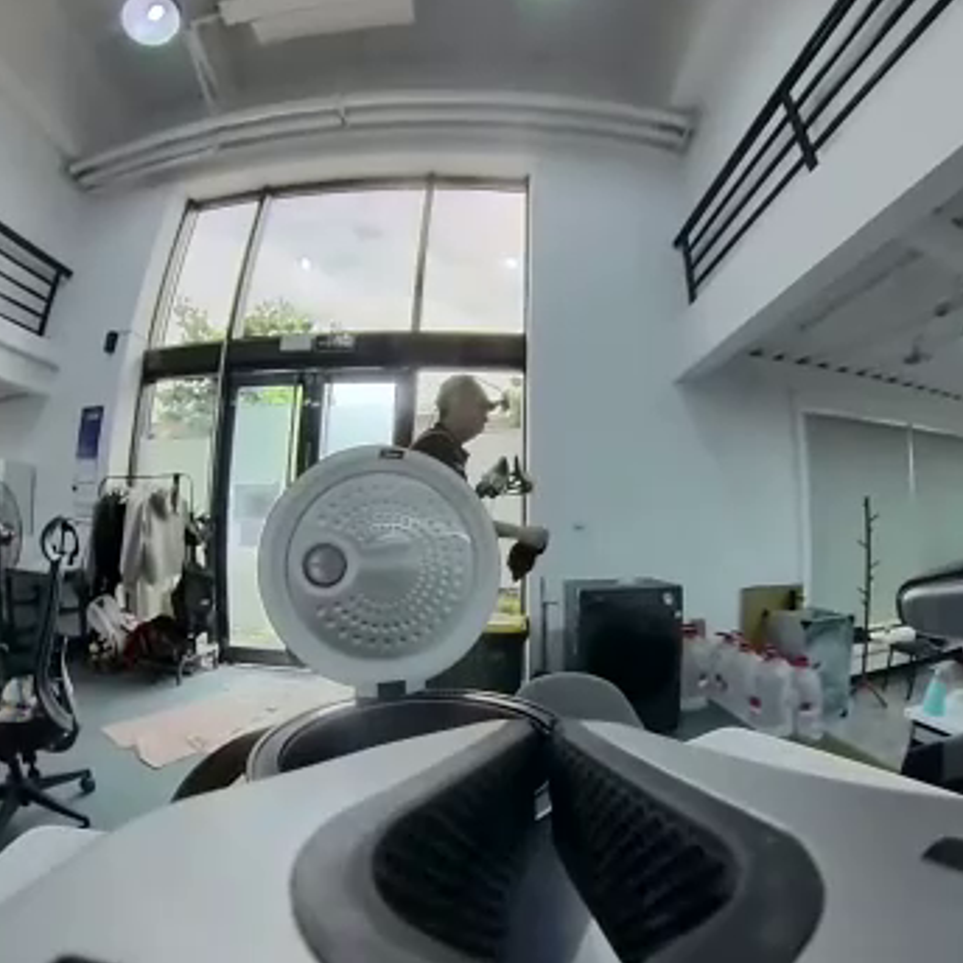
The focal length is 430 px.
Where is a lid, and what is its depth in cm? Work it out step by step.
Position in the image: (382, 569)
Endpoints: (258, 568), (499, 568)
Apparent size = 499 − 258 = 241 px
Real size ≈ 28.7 cm
Depth = focal length × real size / apparent size = 430 × 28.7 / 241 = 51.2 cm
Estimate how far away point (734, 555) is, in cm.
358.5
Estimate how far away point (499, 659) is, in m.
2.88
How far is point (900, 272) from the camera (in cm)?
194.0
